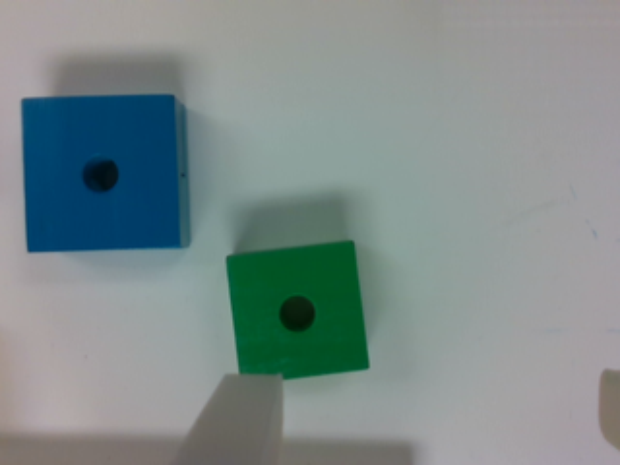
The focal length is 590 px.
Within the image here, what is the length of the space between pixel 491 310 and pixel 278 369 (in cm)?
11.2

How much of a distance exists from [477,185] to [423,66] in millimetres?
65

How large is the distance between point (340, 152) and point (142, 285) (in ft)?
0.391

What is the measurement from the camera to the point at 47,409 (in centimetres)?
29.7

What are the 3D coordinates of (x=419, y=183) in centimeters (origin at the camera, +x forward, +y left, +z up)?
(29.8, -5.4, 2.4)

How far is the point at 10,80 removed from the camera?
29.6 centimetres

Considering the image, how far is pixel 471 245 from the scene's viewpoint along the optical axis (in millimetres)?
299

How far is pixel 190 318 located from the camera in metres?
0.298

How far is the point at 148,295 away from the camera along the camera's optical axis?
0.975 feet

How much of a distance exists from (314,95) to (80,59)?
117 millimetres

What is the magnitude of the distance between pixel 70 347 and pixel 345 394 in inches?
5.46

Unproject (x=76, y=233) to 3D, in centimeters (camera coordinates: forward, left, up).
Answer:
(26.8, 10.5, -0.1)

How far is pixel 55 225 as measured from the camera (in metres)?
0.268

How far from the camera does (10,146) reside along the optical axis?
0.296m

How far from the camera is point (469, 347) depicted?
0.299 meters

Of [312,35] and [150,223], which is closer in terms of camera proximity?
[150,223]

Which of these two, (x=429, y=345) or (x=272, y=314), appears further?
(x=429, y=345)

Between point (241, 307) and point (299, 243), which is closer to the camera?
point (241, 307)

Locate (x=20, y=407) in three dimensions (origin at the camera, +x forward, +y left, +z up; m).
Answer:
(0.297, 0.144, -0.088)

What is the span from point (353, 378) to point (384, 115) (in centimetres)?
13.3

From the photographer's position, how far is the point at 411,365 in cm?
29.9
